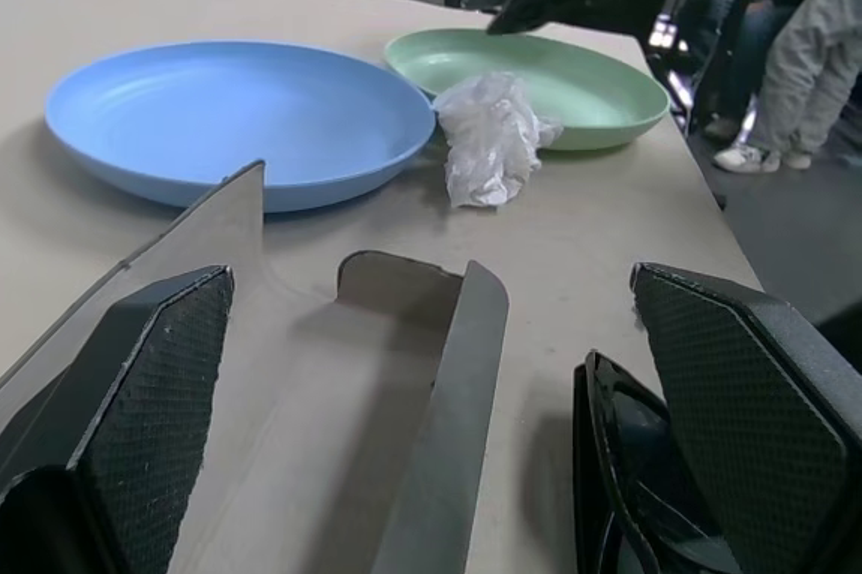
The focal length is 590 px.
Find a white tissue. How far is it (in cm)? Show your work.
Position in the image: (490, 125)
Opposite edges: (491, 74), (510, 198)
Apparent span = sqrt((510 - 491)^2 + (198 - 74)^2) = 125 px
Actual span ≈ 6.3 cm
Distance from the camera = focal length * actual span / apparent span = 590 * 6.3 / 125 = 29.7 cm
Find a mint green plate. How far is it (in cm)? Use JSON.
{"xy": [607, 104], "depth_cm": 42.2}
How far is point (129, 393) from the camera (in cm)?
6.6
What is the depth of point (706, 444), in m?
0.08
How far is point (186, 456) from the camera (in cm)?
8.1
